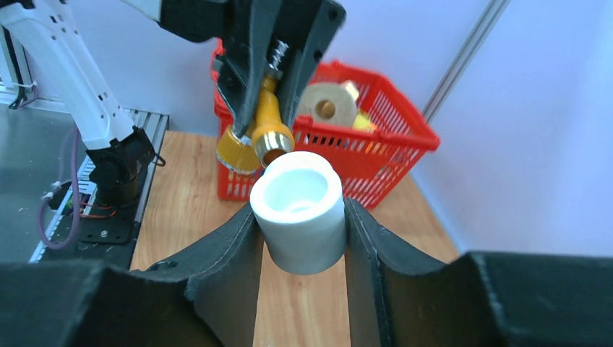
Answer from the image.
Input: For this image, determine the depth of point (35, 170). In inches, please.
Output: 22.0 in
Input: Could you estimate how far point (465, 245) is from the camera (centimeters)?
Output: 77.0 cm
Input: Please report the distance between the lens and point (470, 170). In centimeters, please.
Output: 78.3 cm
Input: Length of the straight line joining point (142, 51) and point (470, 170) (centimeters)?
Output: 83.7 cm
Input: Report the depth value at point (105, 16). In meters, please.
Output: 0.635 m
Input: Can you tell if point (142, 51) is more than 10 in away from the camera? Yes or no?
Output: Yes
